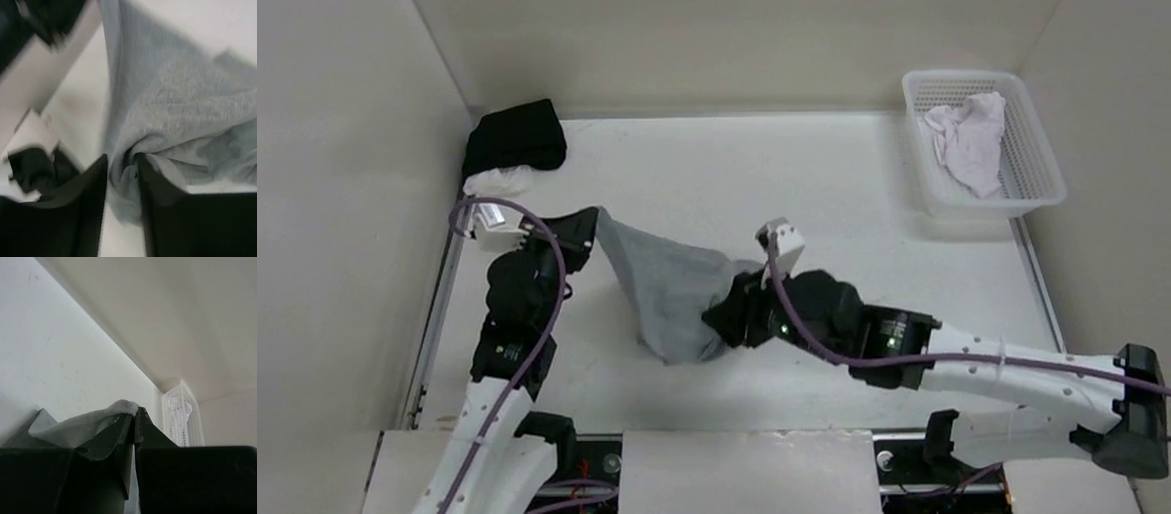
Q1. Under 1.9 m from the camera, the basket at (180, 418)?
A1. yes

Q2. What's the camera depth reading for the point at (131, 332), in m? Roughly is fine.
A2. Close to 0.68 m.

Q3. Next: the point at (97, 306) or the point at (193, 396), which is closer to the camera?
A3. The point at (97, 306) is nearer.

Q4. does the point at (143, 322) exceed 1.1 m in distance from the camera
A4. no

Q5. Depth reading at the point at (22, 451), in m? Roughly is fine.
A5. Depth: 0.03 m.

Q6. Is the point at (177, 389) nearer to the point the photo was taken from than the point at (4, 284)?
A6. no

